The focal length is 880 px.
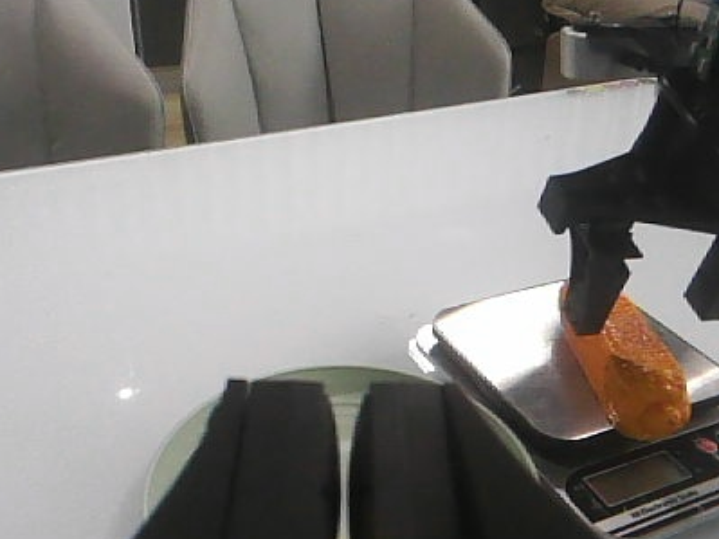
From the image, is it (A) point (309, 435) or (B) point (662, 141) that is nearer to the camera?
(A) point (309, 435)

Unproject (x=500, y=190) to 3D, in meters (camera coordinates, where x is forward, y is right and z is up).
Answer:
(0.840, 0.134, 0.076)

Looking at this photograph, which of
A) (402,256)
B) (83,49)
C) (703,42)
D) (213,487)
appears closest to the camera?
(213,487)

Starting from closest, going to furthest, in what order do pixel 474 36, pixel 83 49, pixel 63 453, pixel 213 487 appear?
pixel 213 487, pixel 63 453, pixel 83 49, pixel 474 36

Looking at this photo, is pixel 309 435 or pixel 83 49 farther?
pixel 83 49

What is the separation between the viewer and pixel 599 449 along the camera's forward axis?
47.8cm

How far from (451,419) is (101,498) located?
41.2cm

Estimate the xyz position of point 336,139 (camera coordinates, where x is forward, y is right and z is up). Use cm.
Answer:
(95.2, -2.5, 14.1)

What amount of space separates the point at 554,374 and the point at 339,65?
2.828ft

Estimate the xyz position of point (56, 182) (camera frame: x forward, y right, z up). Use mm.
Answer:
(838, -288, 83)

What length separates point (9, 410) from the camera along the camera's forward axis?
54.1 centimetres

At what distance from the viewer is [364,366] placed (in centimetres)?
53.1

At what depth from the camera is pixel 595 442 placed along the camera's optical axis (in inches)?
18.72

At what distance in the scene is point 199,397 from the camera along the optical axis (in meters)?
0.554

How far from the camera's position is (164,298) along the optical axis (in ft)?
2.159

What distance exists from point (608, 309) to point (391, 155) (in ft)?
1.637

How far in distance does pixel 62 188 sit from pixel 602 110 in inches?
24.19

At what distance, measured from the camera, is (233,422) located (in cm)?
10.4

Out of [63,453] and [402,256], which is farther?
[402,256]

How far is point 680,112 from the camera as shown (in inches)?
14.98

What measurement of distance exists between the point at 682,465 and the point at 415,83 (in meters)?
0.907

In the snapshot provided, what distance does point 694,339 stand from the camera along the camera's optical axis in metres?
0.621

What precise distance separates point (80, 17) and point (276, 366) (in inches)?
27.06
